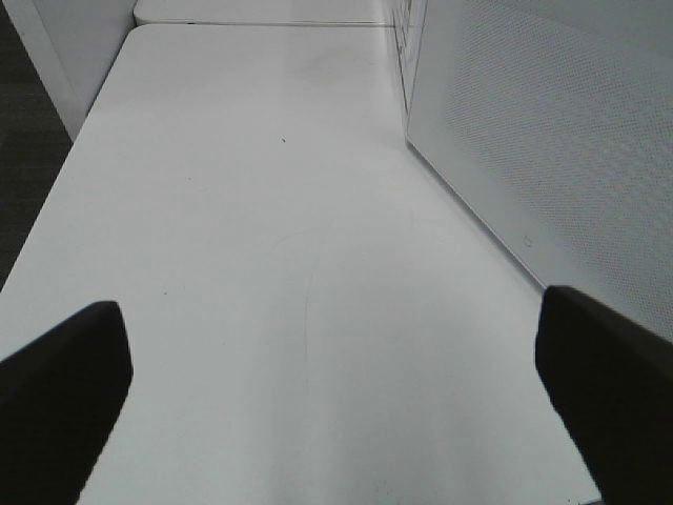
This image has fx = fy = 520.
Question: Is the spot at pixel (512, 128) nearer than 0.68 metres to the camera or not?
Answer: yes

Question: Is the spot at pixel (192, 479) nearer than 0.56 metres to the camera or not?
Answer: yes

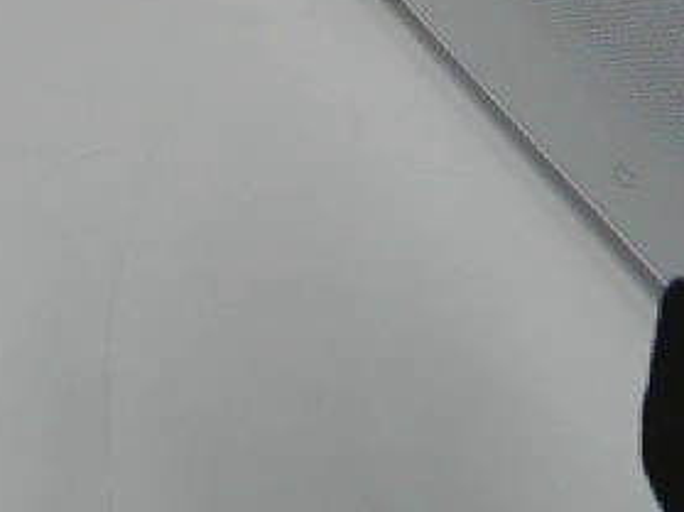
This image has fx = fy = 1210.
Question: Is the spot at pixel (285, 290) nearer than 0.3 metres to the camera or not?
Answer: no

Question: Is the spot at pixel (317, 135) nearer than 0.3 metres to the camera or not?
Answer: no

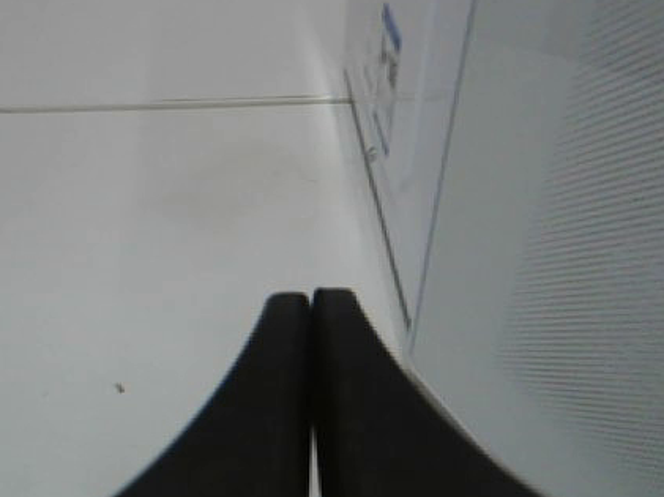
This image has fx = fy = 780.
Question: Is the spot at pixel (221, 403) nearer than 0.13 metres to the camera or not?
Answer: yes

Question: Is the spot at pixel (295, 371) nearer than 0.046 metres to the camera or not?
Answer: no

